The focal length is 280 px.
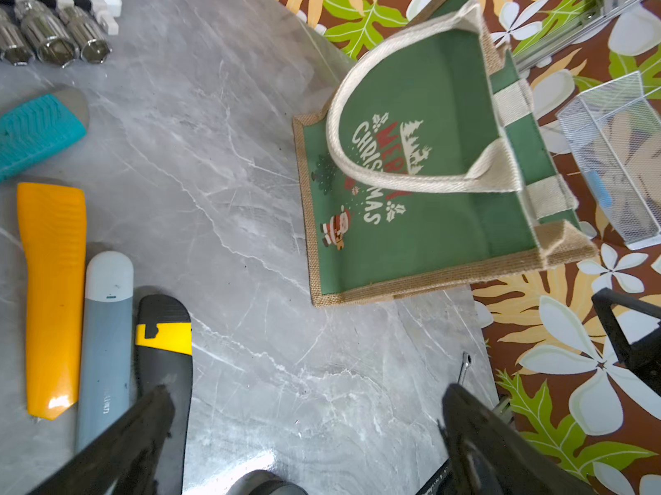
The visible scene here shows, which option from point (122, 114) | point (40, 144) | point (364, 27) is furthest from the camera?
point (364, 27)

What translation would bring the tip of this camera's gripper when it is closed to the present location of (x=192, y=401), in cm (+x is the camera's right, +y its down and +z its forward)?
(-10.4, 6.7, 12.1)

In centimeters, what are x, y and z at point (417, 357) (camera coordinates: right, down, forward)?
(14.0, 17.0, 47.4)

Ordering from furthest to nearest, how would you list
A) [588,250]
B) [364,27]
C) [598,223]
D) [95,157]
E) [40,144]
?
[598,223] → [364,27] → [588,250] → [95,157] → [40,144]

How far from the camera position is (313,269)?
34.5cm

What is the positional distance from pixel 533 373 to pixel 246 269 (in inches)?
28.95

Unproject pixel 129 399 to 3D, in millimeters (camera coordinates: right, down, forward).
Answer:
(-142, 101, 186)

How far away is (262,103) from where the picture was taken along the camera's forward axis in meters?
0.358

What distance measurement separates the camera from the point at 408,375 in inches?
17.50

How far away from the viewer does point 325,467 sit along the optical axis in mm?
294

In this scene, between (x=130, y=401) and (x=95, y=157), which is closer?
(x=130, y=401)

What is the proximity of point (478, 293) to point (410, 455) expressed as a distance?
501 millimetres

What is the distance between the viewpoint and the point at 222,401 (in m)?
0.234

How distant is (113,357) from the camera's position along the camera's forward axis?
0.175 m

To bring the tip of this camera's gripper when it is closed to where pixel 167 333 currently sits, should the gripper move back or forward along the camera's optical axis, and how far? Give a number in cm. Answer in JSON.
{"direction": "forward", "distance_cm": 10.4}

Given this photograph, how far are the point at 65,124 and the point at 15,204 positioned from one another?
62 mm

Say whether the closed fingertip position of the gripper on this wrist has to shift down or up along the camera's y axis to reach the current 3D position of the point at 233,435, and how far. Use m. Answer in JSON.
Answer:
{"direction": "down", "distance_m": 0.102}

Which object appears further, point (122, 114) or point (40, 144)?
point (122, 114)

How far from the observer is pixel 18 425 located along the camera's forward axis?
5.80 inches

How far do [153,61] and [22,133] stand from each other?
143mm

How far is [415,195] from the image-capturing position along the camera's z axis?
268 mm

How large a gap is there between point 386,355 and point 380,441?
0.102m

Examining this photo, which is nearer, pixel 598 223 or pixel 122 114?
pixel 122 114

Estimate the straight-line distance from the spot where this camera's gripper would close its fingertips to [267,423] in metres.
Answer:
0.201

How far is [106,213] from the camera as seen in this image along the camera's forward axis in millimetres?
203

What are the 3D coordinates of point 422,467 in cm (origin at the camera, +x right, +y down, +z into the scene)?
(12.9, 29.5, 41.2)

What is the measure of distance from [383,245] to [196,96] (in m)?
0.249
